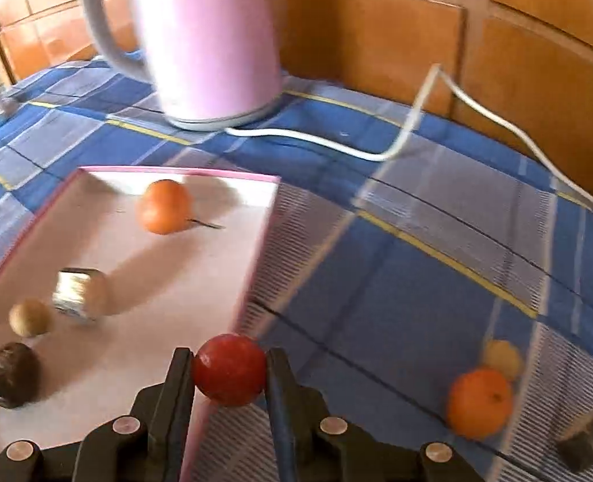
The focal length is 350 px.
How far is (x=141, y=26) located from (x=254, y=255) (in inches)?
10.69

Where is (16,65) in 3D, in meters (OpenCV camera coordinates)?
(-1.032, -0.722, 0.921)

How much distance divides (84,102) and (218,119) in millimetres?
291

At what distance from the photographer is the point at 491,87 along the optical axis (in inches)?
13.20

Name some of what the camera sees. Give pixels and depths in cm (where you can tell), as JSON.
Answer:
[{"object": "dark block", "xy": [582, 439]}, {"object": "tan fruit", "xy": [502, 358], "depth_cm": 17.4}, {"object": "red tomato", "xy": [229, 377], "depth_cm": 10.1}]

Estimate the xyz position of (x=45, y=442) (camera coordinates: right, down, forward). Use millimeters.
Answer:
(-135, 113, 135)

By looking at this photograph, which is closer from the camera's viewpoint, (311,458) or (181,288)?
(311,458)

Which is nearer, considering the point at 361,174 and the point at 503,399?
the point at 503,399

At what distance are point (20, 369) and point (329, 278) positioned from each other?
0.20 m

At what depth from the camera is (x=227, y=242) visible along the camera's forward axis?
0.785 ft

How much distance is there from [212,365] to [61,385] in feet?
0.43

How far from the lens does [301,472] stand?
0.06m

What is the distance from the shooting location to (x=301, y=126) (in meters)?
0.35

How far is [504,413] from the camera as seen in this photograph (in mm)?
142

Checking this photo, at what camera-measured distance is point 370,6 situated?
1.140 ft

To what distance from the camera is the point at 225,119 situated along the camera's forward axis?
1.111 ft

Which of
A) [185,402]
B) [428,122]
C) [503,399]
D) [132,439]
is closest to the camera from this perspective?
[132,439]

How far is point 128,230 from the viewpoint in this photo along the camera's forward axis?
0.811 feet
